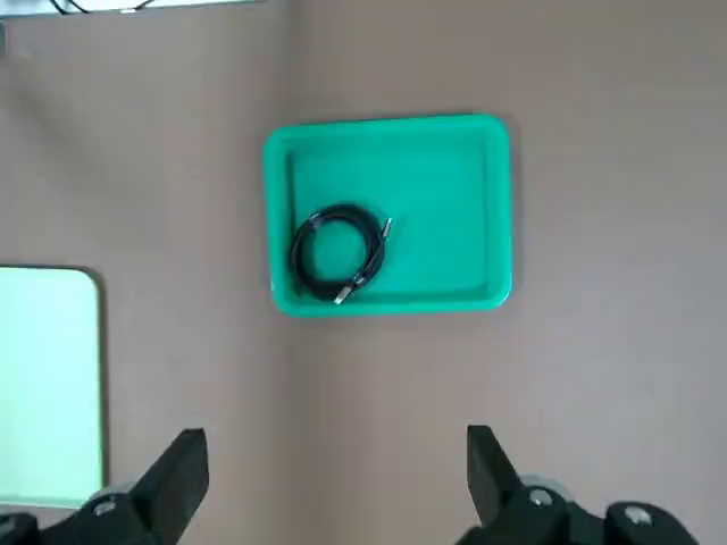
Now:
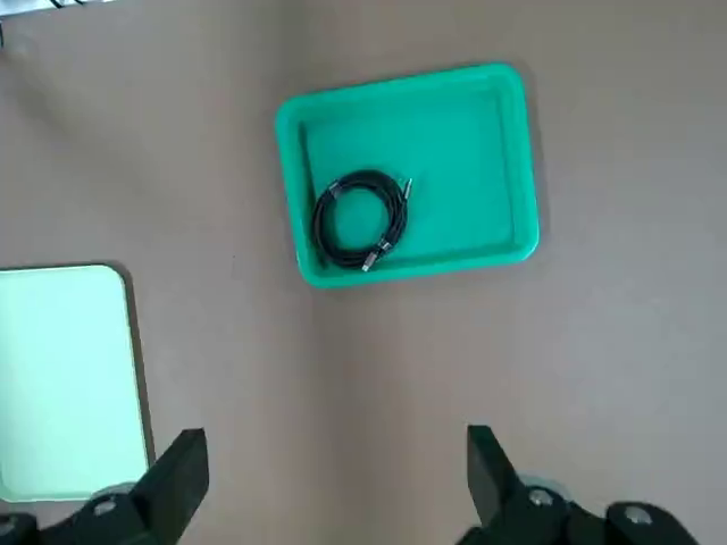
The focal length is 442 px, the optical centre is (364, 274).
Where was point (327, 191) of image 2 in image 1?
[308, 221]
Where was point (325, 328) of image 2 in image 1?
[294, 355]
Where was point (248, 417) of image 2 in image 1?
[208, 436]
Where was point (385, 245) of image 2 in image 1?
[360, 280]
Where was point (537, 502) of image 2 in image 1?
on the gripper
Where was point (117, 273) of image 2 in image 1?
[92, 279]
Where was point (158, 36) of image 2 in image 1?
[158, 53]
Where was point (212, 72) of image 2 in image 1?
[208, 93]
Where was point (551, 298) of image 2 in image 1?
[518, 347]
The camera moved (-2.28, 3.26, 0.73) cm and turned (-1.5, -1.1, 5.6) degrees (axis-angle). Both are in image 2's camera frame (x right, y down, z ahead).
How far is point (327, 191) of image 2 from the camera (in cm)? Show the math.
Match in image 1: (308, 221)
Lens distortion: small
Without the rotation = (308, 221) rotated by (1.5, 1.1, -5.6) degrees = (311, 215)
Disparity in y = 215 - 191 = 24 px
Pixels from centre = 215 - 274 = -59 px
Depth = (focal length × move down - pixels from centre × move ahead) / disparity = (442 × 3.26 - (-59) × 0.73) / 24 = (1440.92 - (-43.07)) / 24 = 1483.99 / 24 = 61.8 cm
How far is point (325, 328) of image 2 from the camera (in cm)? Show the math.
Match in image 1: (294, 355)
Lens distortion: small
Without the rotation = (294, 355) rotated by (1.5, 1.1, -5.6) degrees = (311, 349)
Disparity in y = 349 - 328 = 21 px
Pixels from centre = 349 - 274 = 75 px
Depth = (focal length × move down - pixels from centre × move ahead) / disparity = (442 × 3.26 - 75 × 0.73) / 21 = (1440.92 - 54.75) / 21 = 1386.17 / 21 = 66.0 cm
